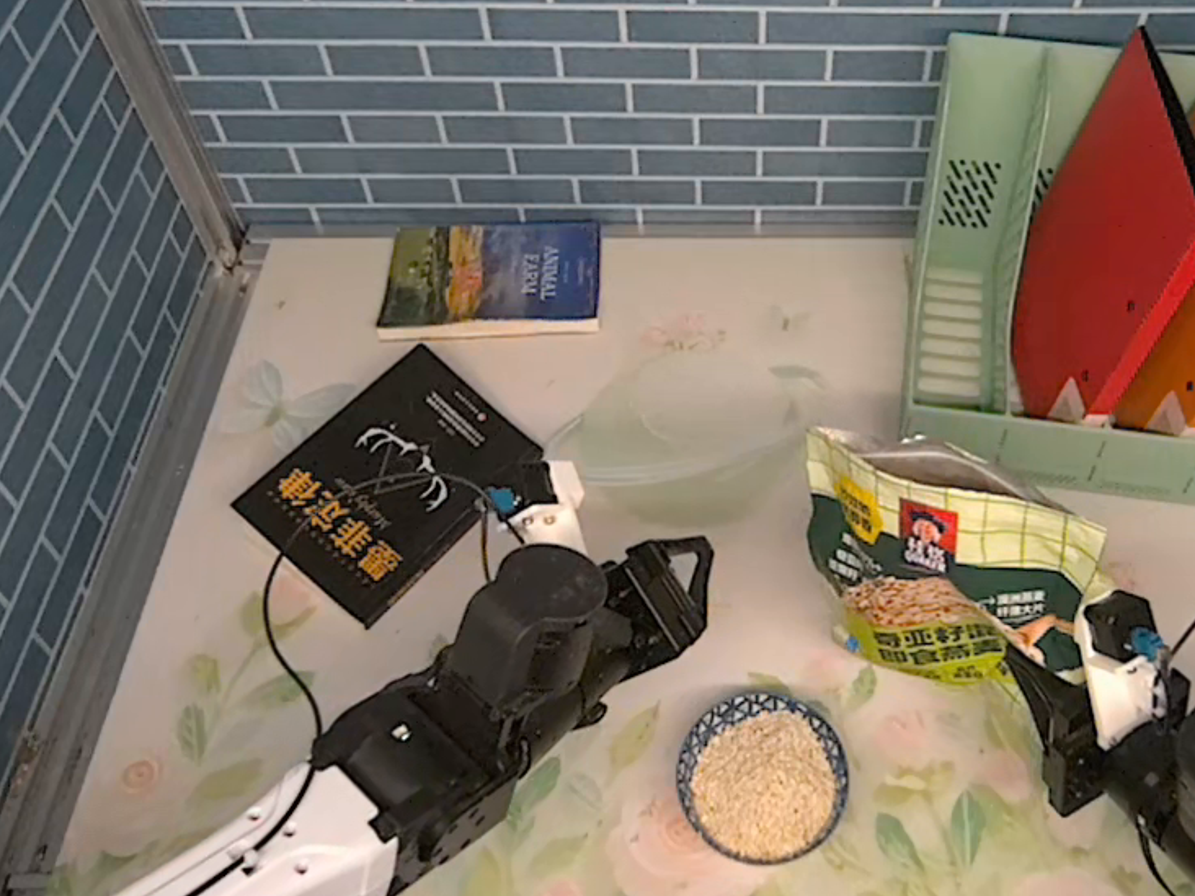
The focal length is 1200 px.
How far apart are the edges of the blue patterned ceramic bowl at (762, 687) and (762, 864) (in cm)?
11.8
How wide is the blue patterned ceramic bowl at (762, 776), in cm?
11.7
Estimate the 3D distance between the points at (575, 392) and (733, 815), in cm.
42.4
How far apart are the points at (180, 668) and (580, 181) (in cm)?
57.4
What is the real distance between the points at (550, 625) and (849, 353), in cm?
60.6
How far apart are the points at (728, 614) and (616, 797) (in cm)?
15.6
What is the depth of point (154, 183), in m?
1.147
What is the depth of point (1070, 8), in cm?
106.2
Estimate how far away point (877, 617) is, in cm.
79.0
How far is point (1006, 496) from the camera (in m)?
0.701
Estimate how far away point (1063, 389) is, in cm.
100.4
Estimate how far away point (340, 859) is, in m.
0.532
